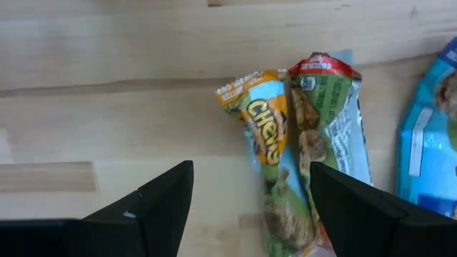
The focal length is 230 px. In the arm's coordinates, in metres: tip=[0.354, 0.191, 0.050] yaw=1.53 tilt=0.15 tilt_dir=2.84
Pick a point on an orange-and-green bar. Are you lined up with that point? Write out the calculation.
Orange-and-green bar: at (268, 143)
Where the gripper would land: (243, 147)
Error right in the picture ≈ 0.010 m
Error up in the picture ≈ 0.010 m
Picture right, in the arm's axes = (cos(yaw), sin(yaw)) = (cos(1.53), sin(1.53)) = (0.041, 0.999)
Picture up, in the arm's axes = (-sin(yaw), cos(yaw)) = (-0.999, 0.041)
Move = error right · picture right + error up · picture up = 0.010 · (0.041, 0.999) + 0.010 · (-0.999, 0.041) = (-0.010, 0.010) m
Goal = tip + move = (0.354, 0.191) + (-0.010, 0.010) = (0.344, 0.201) m
Distance to move = √((-0.010)² + 0.010²) = 0.014 m
Lined up (within 0.02 m)? 0.014 < 0.02, so yes
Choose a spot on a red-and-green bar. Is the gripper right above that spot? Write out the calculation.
Red-and-green bar: at (330, 118)
Where the gripper would land: (243, 147)
Error right in the picture ≈ 0.042 m
Error up in the picture ≈ 0.023 m
Picture right, in the arm's axes = (cos(yaw), sin(yaw)) = (cos(1.53), sin(1.53)) = (0.041, 0.999)
Picture up, in the arm's axes = (-sin(yaw), cos(yaw)) = (-0.999, 0.041)
Move = error right · picture right + error up · picture up = 0.042 · (0.041, 0.999) + 0.023 · (-0.999, 0.041) = (-0.021, 0.043) m
Goal = tip + move = (0.354, 0.191) + (-0.021, 0.043) = (0.333, 0.234) m
Distance to move = √((-0.021)² + 0.043²) = 0.048 m
Lined up (within 0.02 m)? 0.048 ≥ 0.02, so no
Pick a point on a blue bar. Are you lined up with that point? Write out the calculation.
Blue bar: at (432, 143)
Where the gripper would land: (243, 147)
Error right in the picture ≈ 0.106 m
Error up in the picture ≈ 0.007 m
Picture right, in the arm's axes = (cos(yaw), sin(yaw)) = (cos(1.53), sin(1.53)) = (0.041, 0.999)
Picture up, in the arm's axes = (-sin(yaw), cos(yaw)) = (-0.999, 0.041)
Move = error right · picture right + error up · picture up = 0.106 · (0.041, 0.999) + 0.007 · (-0.999, 0.041) = (-0.003, 0.106) m
Goal = tip + move = (0.354, 0.191) + (-0.003, 0.106) = (0.351, 0.297) m
Distance to move = √((-0.003)² + 0.106²) = 0.106 m
Lined up (within 0.02 m)? 0.106 ≥ 0.02, so no
